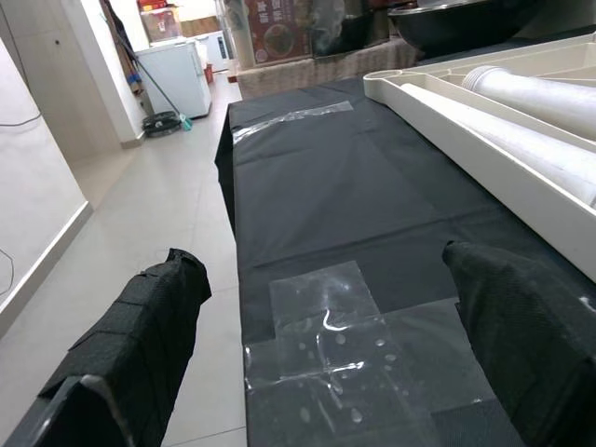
(1) The spot at pixel (258, 41) or the spot at pixel (304, 407), farther from camera?
Solution: the spot at pixel (258, 41)
(2) What distance separates the spot at pixel (382, 416) from the camera?
Solution: 5.7 in
(3) Depth reading at the spot at pixel (426, 299)?
Solution: 7.7 in
(4) what's the real distance the spot at pixel (258, 41) to the spot at pixel (291, 403)
Solution: 46.6 in
(5) Looking at this photo, what's the depth of the spot at pixel (291, 403)?
Solution: 6.2 in
